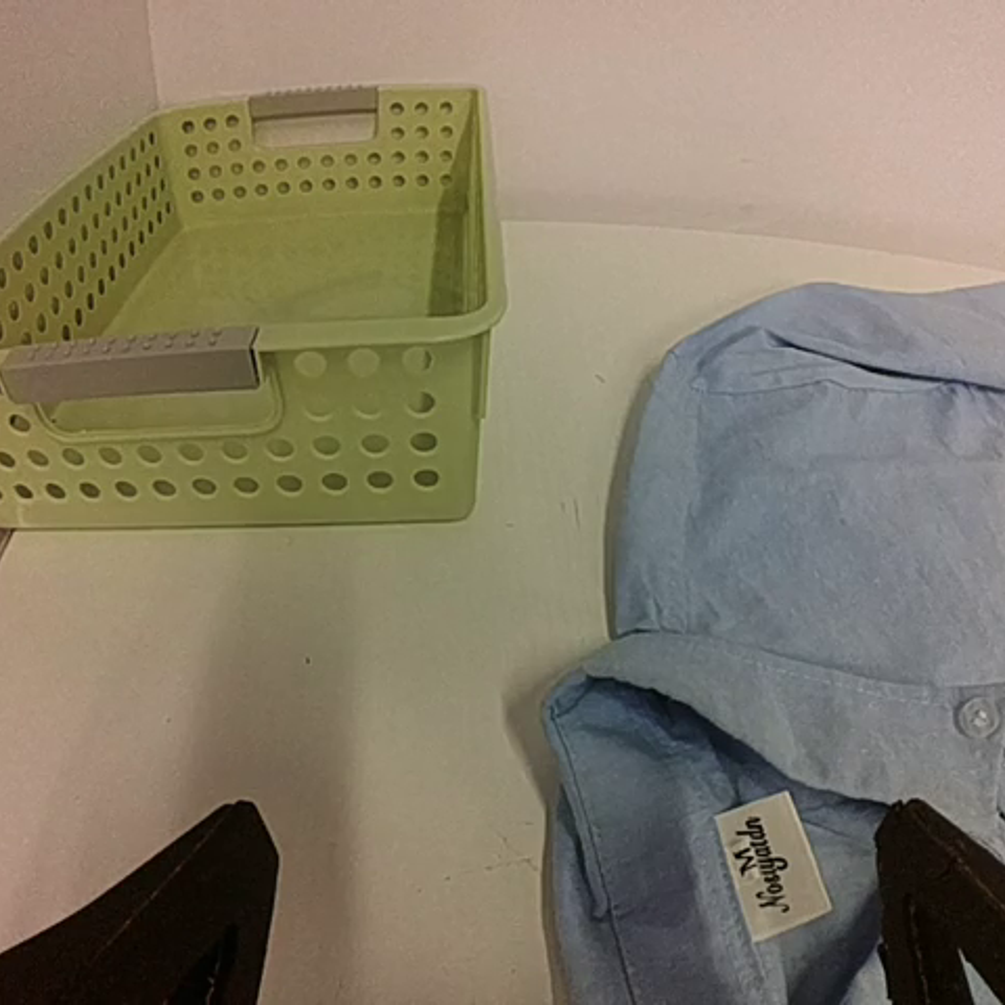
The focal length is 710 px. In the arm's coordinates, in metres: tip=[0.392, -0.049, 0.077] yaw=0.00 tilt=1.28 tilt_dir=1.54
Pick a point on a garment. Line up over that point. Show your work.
Garment: at (939, 553)
Going straight down, the gripper lands at: (542, 948)
Error right in the image ≈ 0.139 m
Error up in the image ≈ 0.124 m
Image right, in the arm's axes = (cos(yaw), sin(yaw)) = (cos(0.00), sin(0.00)) = (1.000, 0.000)
Image up, in the arm's axes = (-sin(yaw), cos(yaw)) = (0.000, 1.000)
Move = error right * image right + error up * image up = 0.139 * (1.000, 0.000) + 0.124 * (0.000, 1.000) = (0.139, 0.124) m
Goal = tip + move = (0.392, -0.049) + (0.139, 0.124) = (0.531, 0.075) m
Distance to move = sqrt(0.139^2 + 0.124^2) = 0.186 m
Lined up to begin with (within 0.02 m)? 0.186 >= 0.02, so no
